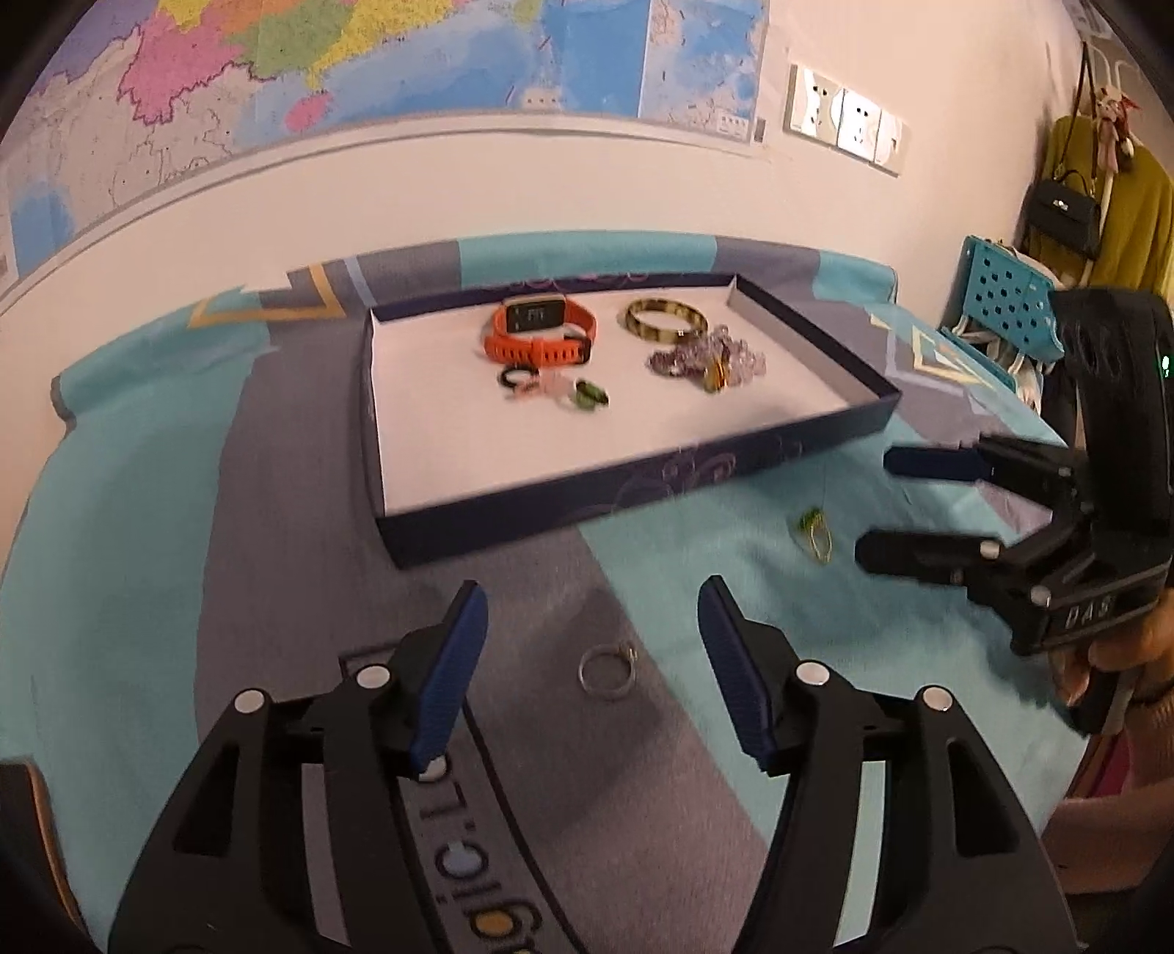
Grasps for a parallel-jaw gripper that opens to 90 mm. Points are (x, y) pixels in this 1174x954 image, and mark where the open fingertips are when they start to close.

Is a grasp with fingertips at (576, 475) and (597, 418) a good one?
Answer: No

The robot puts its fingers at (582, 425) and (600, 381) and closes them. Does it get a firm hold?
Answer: Yes

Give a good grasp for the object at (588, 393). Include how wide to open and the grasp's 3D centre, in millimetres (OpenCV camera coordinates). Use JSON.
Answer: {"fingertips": [[539, 401], [640, 401]], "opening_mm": 54, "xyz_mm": [0, -38, 237]}

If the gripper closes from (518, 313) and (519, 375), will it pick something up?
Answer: No

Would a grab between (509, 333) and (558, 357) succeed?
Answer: No

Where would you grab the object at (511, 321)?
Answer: [[472, 344], [611, 350]]

